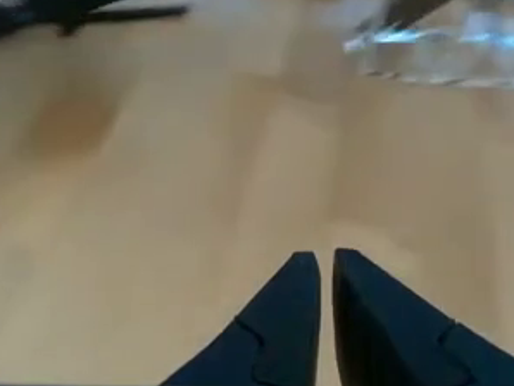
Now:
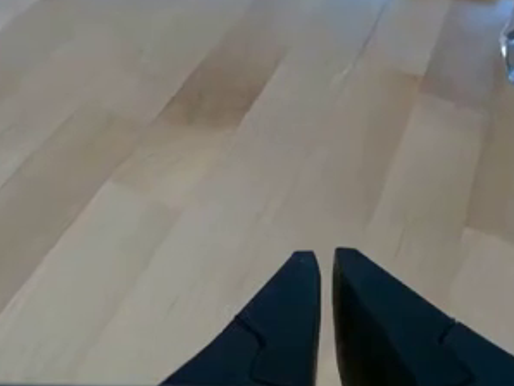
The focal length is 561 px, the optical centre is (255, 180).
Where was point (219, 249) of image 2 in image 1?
[85, 283]
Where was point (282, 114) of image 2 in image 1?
[140, 133]
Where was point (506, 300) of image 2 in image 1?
hidden
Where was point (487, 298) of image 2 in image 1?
hidden
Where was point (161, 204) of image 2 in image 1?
[18, 244]
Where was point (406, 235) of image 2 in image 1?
[273, 239]
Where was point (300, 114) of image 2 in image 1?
[159, 130]
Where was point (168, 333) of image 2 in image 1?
[36, 382]
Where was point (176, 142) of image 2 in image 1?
[30, 175]
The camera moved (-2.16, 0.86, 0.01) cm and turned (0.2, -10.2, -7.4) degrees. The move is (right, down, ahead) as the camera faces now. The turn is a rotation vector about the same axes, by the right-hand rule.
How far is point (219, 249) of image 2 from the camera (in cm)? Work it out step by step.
Match in image 1: (85, 283)
Lens distortion: small
With the camera's turn undone = (85, 283) rotated by (-0.2, 10.2, 7.4) degrees = (178, 265)
Shift in x = 178 - 219 = -41 px
Pixels from centre = 178 - 255 = -77 px
Depth = (focal length * move right - pixels from centre * move ahead) / shift = (561 * (-2.16) - (-77) * 0.01) / (-41) = (-1211.76 - (-0.77)) / (-41) = -1210.99 / (-41) = 29.5 cm
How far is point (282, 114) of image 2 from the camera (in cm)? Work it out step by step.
Match in image 1: (140, 133)
Lens distortion: small
With the camera's turn undone = (140, 133) rotated by (-0.2, 10.2, 7.4) degrees = (248, 128)
Shift in x = 248 - 282 = -34 px
Pixels from centre = 248 - 255 = -7 px
Depth = (focal length * move right - pixels from centre * move ahead) / shift = (561 * (-2.16) - (-7) * 0.01) / (-34) = (-1211.76 - (-0.07)) / (-34) = -1211.69 / (-34) = 35.6 cm
